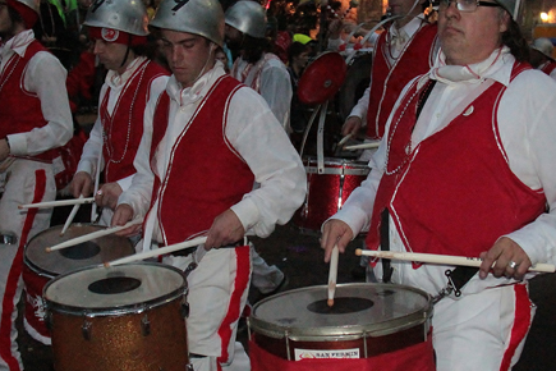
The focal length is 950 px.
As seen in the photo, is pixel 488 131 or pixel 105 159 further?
pixel 105 159

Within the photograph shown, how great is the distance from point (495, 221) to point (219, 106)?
144 cm

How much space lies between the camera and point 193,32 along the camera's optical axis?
415 centimetres

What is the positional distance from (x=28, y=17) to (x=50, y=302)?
2954 mm

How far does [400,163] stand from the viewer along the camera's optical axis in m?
3.41

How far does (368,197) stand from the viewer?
11.9 ft

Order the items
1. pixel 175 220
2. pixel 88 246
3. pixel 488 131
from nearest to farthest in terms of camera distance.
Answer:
pixel 488 131, pixel 175 220, pixel 88 246

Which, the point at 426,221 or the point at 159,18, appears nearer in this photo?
the point at 426,221

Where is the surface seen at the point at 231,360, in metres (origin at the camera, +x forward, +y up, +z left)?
(4.44, -0.82, 0.22)

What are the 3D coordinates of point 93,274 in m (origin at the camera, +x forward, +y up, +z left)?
(4.00, -0.38, 0.78)

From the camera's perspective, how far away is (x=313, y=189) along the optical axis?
239 inches

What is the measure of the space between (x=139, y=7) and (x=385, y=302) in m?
3.42

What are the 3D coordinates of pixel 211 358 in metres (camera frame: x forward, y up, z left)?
(4.12, -0.76, 0.29)

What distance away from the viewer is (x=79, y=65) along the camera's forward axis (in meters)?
8.91

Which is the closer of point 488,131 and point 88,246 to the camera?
point 488,131

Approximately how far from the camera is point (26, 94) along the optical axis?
591cm

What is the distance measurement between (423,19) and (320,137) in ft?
5.81

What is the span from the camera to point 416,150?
3326 mm

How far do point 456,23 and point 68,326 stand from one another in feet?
5.95

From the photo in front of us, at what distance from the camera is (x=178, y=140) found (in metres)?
4.20

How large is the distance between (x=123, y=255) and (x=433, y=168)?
7.27 feet

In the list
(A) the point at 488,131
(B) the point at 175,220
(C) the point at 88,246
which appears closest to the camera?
(A) the point at 488,131

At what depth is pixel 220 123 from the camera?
4112 mm
